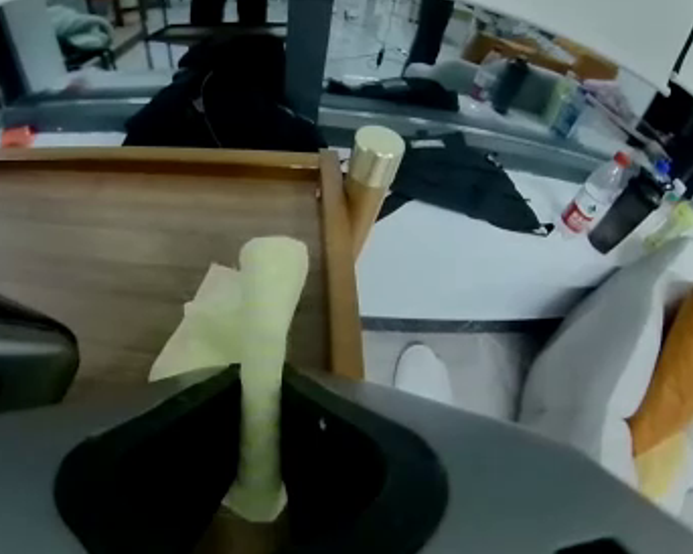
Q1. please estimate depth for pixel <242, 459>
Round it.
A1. 10 cm

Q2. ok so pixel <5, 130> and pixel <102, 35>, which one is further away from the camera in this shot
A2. Pixel <102, 35>

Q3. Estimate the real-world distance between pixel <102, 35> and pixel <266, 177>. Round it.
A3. 146 cm

